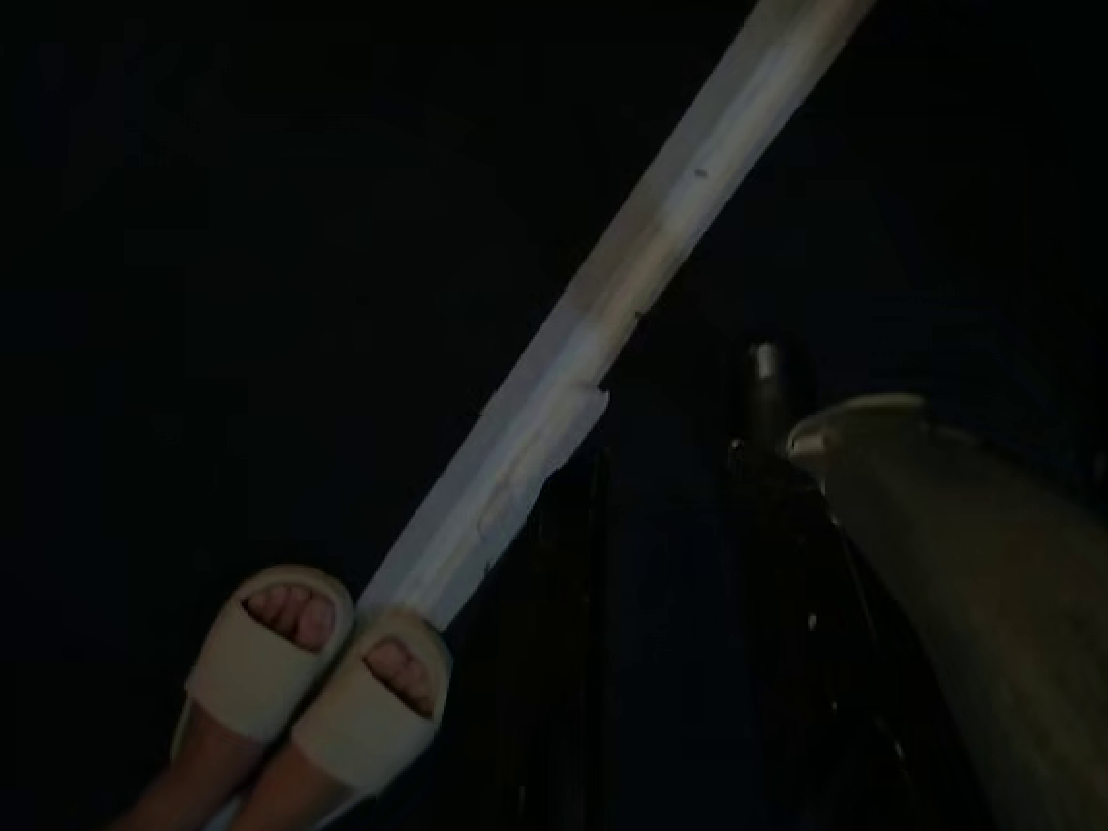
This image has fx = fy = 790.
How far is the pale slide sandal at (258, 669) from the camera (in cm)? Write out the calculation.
Physical size ~ 9.7 cm
Opposite edges: (206, 639), (305, 696)
Size in pixels = sqrt((305 - 206)**2 + (696 - 639)**2) = 114 px
Distance = focal length * physical size / size in pixels = 790 * 9.7 / 114 = 67.2 cm
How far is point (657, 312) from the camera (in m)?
0.641
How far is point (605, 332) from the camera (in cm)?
64.7
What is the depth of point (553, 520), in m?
0.084
